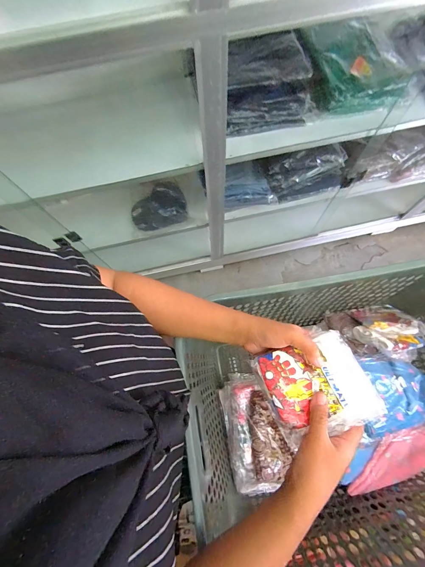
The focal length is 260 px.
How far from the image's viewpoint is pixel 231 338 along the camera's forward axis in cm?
36.1

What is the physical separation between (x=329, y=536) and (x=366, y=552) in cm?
5.7

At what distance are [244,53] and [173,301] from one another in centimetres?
70.4

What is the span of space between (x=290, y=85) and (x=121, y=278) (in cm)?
69.5

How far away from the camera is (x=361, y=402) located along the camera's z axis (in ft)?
1.018

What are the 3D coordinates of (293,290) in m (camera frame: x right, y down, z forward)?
(0.141, 0.012, 0.451)

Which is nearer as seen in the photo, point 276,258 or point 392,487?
point 392,487

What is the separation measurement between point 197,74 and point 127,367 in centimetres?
54.4

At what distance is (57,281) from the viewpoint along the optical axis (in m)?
0.240

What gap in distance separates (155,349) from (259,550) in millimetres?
237

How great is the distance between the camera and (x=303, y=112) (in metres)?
0.746

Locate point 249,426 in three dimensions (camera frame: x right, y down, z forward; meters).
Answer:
(0.083, 0.321, 0.582)

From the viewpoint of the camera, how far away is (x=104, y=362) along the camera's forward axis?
0.775 feet

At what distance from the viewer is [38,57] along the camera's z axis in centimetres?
40.1

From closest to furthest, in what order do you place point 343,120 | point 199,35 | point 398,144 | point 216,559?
point 216,559, point 199,35, point 343,120, point 398,144

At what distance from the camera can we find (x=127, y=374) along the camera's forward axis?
25.3cm

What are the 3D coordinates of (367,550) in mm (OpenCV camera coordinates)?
(238, 409, 396)

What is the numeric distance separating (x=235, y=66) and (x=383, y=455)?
95.1 cm

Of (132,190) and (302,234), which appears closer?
(132,190)

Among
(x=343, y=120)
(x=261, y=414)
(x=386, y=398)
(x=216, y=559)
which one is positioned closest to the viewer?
(x=216, y=559)

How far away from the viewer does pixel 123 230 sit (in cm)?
115.2

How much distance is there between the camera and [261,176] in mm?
927

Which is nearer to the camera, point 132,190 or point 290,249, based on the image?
point 132,190
